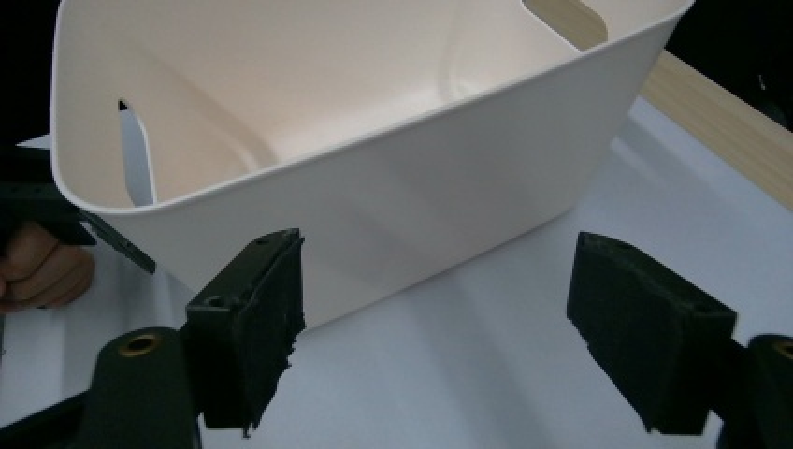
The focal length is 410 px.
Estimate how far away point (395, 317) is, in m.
0.253
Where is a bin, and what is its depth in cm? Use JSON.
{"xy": [374, 176], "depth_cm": 15.1}
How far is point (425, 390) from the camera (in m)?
0.228
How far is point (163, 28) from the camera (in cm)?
24.0
